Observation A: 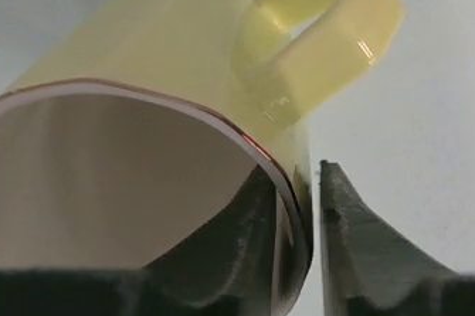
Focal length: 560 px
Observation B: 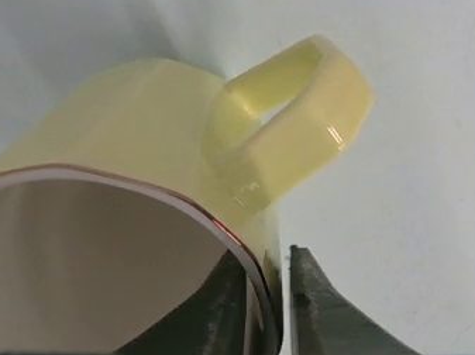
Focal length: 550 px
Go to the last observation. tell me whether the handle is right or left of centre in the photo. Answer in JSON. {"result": "right"}
